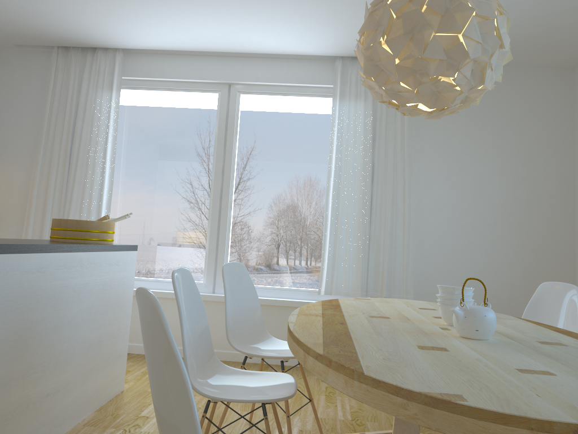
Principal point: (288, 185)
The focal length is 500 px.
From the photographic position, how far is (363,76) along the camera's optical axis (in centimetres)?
224

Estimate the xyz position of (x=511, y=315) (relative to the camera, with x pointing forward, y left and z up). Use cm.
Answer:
(418, -186, -108)

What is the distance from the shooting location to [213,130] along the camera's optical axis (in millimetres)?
4627

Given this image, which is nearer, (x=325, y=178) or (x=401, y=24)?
(x=401, y=24)

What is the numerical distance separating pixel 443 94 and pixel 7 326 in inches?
77.8

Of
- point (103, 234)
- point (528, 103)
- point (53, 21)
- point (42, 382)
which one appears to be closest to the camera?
point (42, 382)

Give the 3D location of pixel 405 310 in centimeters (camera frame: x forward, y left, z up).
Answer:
(249, -58, -62)

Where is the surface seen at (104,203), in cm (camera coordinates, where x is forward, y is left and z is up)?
(445, 164, -16)

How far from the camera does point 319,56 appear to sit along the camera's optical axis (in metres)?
4.55

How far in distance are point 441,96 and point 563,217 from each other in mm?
2921

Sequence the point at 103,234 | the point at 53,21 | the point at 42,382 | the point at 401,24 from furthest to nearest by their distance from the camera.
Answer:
the point at 53,21 → the point at 103,234 → the point at 42,382 → the point at 401,24

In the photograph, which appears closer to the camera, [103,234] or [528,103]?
[103,234]

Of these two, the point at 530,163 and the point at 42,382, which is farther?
the point at 530,163

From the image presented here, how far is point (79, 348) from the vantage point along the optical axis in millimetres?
2643

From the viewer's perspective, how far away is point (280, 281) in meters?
4.42

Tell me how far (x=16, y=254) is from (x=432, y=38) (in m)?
1.86

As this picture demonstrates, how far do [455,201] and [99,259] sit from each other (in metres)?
2.94

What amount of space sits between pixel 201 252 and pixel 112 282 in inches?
59.5

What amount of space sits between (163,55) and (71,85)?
89 cm

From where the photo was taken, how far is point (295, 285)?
4.41 metres

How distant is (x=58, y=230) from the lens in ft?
9.90

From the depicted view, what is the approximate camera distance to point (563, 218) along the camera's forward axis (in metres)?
4.25

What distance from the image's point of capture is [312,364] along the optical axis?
1407mm
